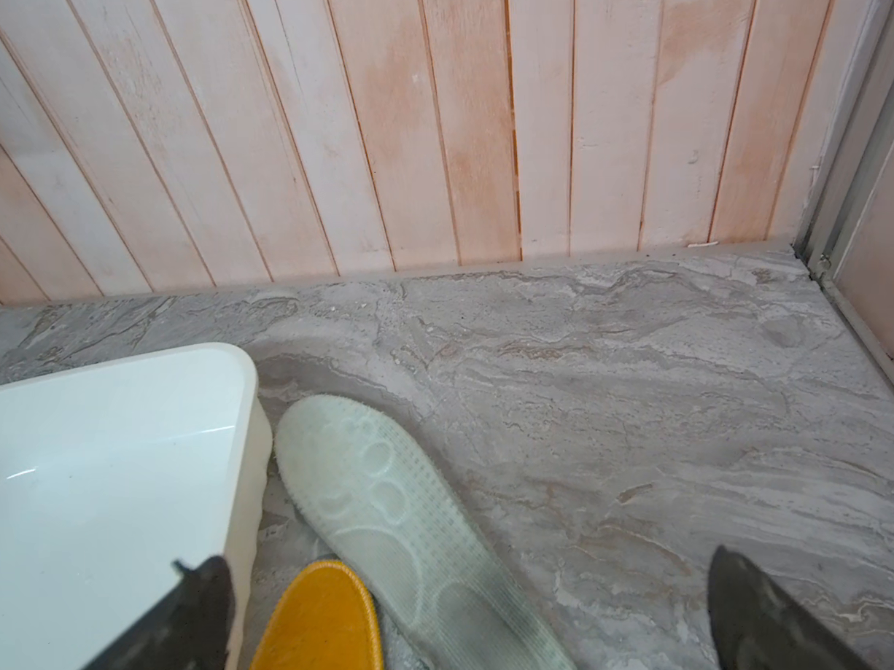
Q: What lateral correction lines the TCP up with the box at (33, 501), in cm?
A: left by 32
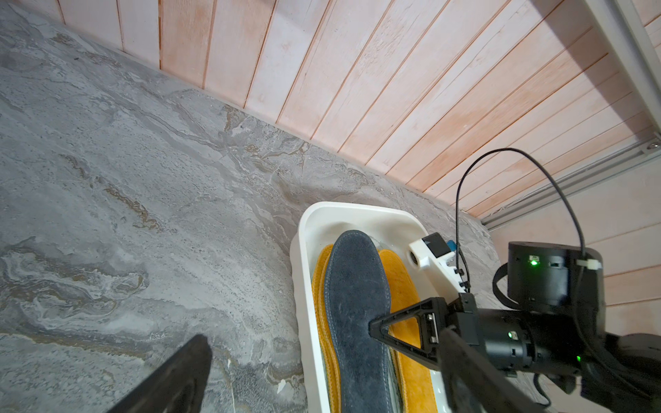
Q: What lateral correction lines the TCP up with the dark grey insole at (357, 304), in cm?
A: right by 4
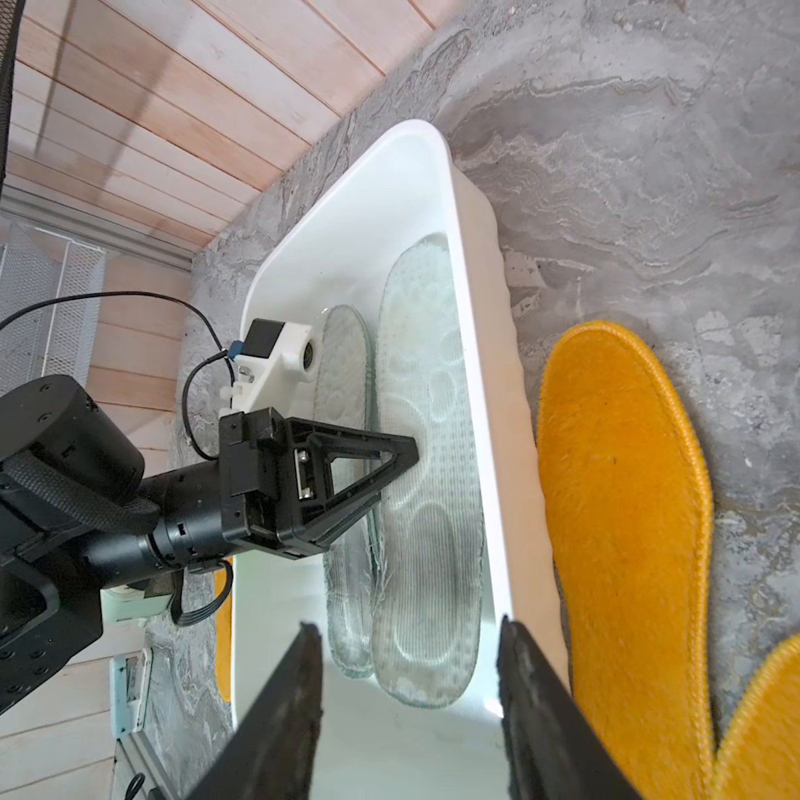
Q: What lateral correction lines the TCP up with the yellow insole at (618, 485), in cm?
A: right by 9
